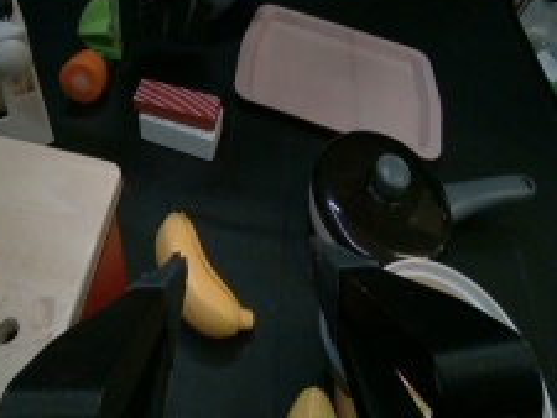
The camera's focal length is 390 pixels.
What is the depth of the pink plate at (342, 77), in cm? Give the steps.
Actual span ≈ 24.2 cm
Opposite edges: (242, 48), (441, 109)
Apparent span = √((441 - 242)² + (109 - 48)²) = 208 px
Distance from the camera = focal length × actual span / apparent span = 390 × 24.2 / 208 = 45.4 cm
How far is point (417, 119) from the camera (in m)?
0.45
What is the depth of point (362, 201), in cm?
31.0
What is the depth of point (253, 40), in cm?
48.0
